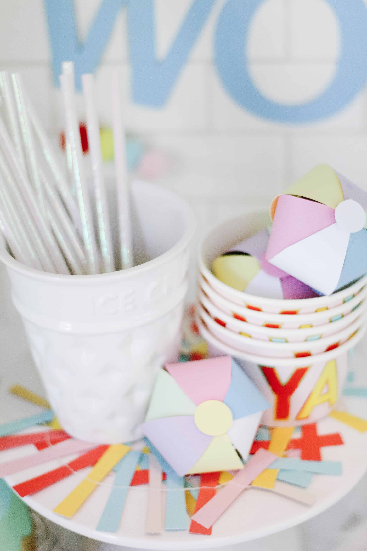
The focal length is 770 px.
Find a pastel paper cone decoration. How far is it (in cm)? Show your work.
Position in the image: (203, 415)
Edges: (167, 460), (241, 369)
Span in the image = √((241 - 167)² + (460 - 369)²) = 117 px
True span ≈ 6.3 cm
Depth = focal length × true span / span in the image = 770 × 6.3 / 117 = 41.5 cm
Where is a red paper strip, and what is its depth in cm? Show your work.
Position in the image: (306, 442)
Edges: (251, 448), (342, 440)
Span in the image = √((342 - 251)² + (448 - 440)²) = 91 px
True span ≈ 5.2 cm
Depth = focal length × true span / span in the image = 770 × 5.2 / 91 = 44.0 cm
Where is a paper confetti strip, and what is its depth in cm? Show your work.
Position in the image: (60, 472)
Edges: (18, 493), (107, 447)
Span in the image = √((107 - 18)² + (493 - 447)²) = 100 px
True span ≈ 5.4 cm
Depth = focal length × true span / span in the image = 770 × 5.4 / 100 = 41.6 cm
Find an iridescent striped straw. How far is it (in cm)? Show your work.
Position in the image: (80, 173)
Edges: (65, 75), (94, 272)
Span in the image = √((94 - 65)² + (272 - 75)²) = 199 px
True span ≈ 10.7 cm
Depth = focal length × true span / span in the image = 770 × 10.7 / 199 = 41.4 cm
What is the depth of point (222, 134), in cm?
54.1
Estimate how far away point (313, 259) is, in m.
0.400
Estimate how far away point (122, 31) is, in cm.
51.4
